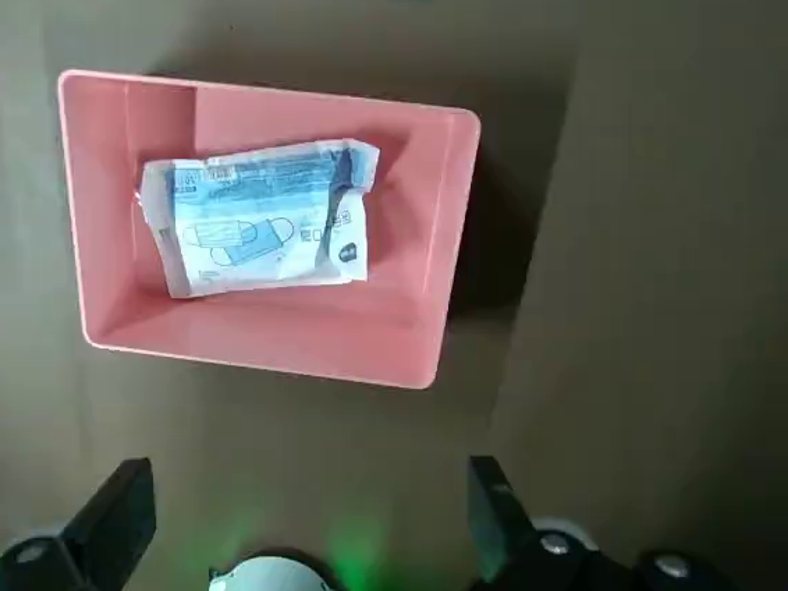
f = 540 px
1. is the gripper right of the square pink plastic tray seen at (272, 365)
yes
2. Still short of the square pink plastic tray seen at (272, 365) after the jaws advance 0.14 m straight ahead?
yes
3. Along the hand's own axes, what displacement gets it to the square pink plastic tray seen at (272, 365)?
left 0.057 m, down 0.067 m, forward 0.323 m
